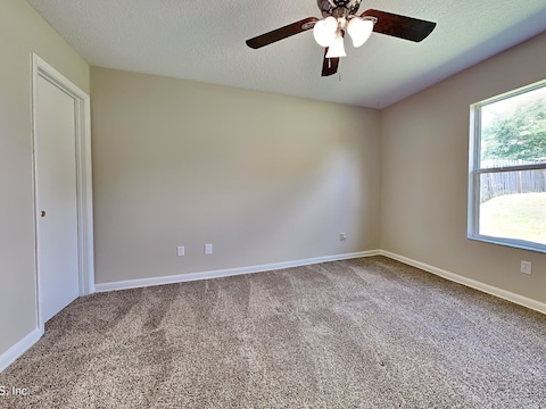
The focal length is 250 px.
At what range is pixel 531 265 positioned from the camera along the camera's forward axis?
85.5 inches

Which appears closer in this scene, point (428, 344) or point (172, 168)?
point (428, 344)

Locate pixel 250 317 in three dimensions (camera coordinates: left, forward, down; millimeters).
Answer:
(181, 2187, 996)

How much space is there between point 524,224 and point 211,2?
341 cm

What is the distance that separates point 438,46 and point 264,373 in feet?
10.1

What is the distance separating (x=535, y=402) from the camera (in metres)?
1.21

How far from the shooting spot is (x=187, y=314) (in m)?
2.29

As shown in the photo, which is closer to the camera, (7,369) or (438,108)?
(7,369)

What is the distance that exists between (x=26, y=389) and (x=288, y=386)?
147cm

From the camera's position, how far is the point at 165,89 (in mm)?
2983

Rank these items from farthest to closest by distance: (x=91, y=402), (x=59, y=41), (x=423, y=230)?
(x=423, y=230), (x=59, y=41), (x=91, y=402)

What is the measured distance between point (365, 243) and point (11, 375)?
13.2 feet

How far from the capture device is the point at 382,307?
90.5 inches

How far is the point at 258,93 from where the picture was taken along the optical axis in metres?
3.35

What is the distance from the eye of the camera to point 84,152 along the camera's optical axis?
2.69m

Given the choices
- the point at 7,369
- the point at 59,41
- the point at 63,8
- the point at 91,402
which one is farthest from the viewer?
the point at 59,41

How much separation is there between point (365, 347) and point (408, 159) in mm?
2821

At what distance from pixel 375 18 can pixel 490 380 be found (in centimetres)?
221

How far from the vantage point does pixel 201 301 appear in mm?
2529

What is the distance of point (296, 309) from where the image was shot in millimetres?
2310

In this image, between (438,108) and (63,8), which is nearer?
(63,8)

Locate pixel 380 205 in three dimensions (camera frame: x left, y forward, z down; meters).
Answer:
(-1.86, 4.13, 0.01)

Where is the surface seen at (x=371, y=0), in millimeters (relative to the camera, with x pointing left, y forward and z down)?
(-706, 1716, -1444)
